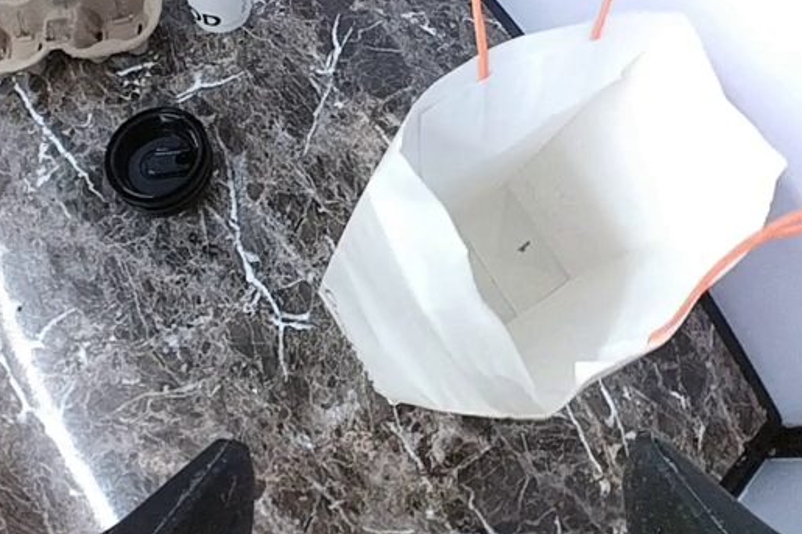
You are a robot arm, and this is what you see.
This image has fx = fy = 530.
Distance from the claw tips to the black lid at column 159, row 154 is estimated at 39.6 cm.
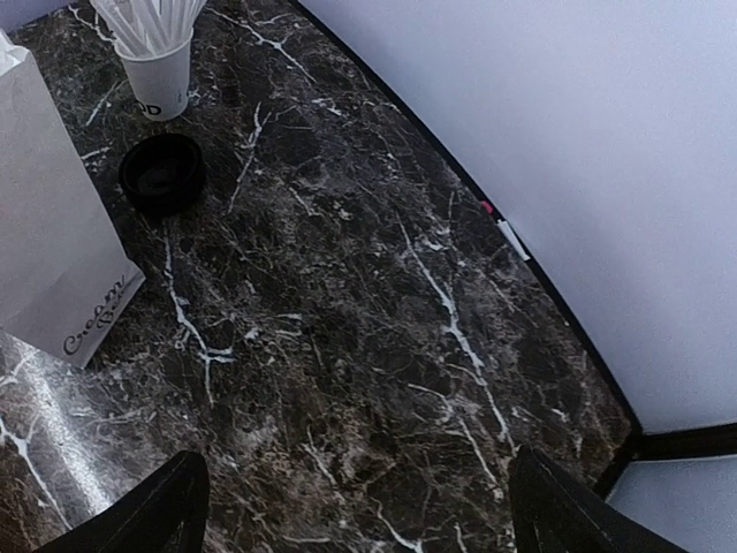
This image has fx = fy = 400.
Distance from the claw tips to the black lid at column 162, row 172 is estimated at 37.7 cm.
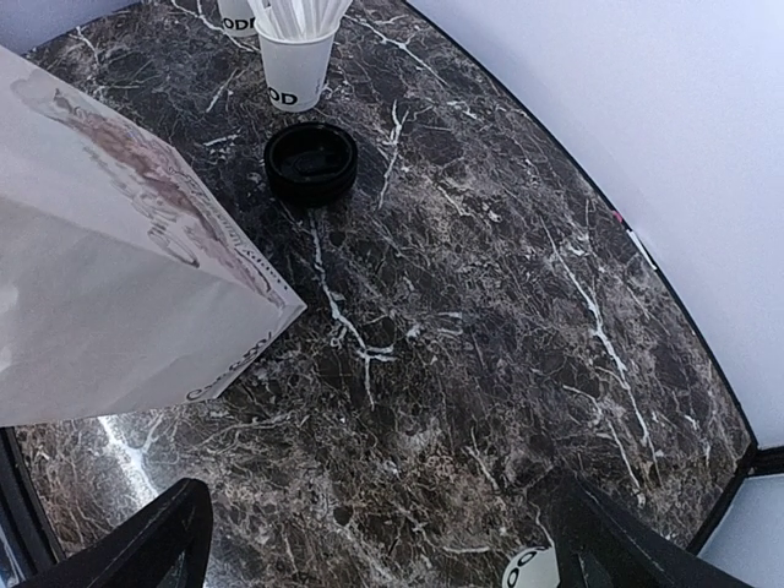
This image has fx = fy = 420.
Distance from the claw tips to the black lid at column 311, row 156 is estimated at 36.3 cm.
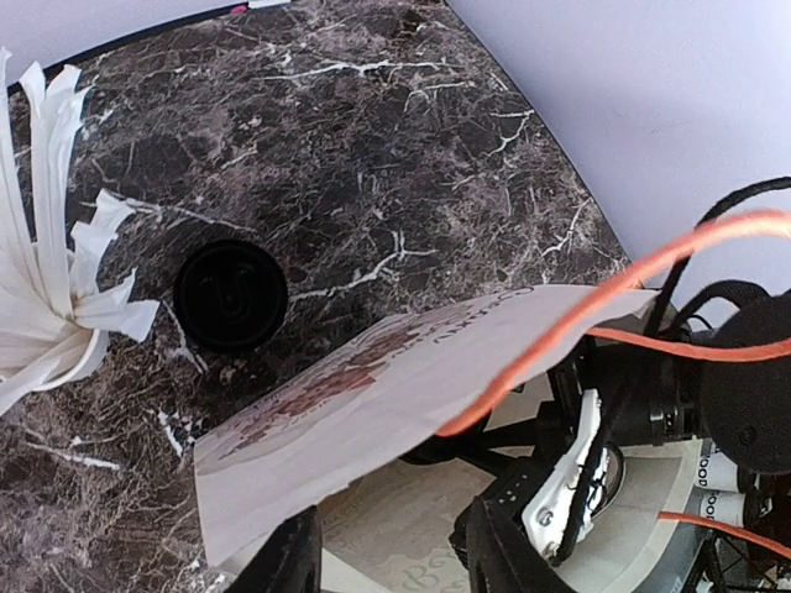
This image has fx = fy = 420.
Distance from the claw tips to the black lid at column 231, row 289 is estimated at 27.2 cm.
